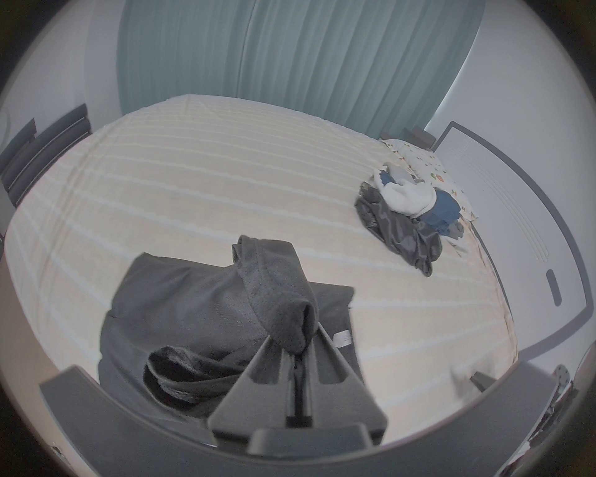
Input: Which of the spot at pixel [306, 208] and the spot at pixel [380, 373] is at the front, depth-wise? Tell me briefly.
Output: The nearer one is the spot at pixel [380, 373].
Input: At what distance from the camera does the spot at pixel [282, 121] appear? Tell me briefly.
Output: 670 millimeters.
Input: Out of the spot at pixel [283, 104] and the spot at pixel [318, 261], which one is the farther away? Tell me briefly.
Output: It would be the spot at pixel [283, 104].
